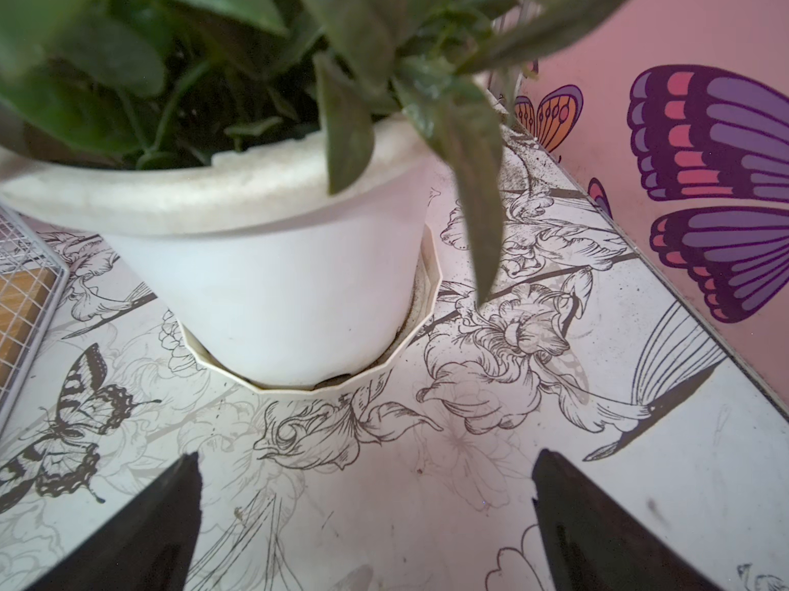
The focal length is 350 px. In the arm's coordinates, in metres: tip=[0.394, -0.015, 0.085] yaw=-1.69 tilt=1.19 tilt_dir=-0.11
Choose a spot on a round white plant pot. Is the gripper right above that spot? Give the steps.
Round white plant pot: at (282, 268)
Where the gripper would land: (372, 524)
Offset right in the picture ≈ -0.025 m
Offset up in the picture ≈ 0.042 m
Picture right, in the arm's axes = (cos(yaw), sin(yaw)) = (cos(-1.69), sin(-1.69)) = (-0.119, -0.993)
Picture up, in the arm's axes = (-sin(yaw), cos(yaw)) = (0.993, -0.119)
Move = offset right · picture right + offset up · picture up = -0.025 · (-0.119, -0.993) + 0.042 · (0.993, -0.119) = (0.045, 0.020) m
New position = tip + move = (0.394, -0.015) + (0.045, 0.020) = (0.439, 0.005) m
Length of the move = √(0.045² + 0.020²) = 0.049 m
Lined up (within 0.02 m)? 0.049 ≥ 0.02, so no
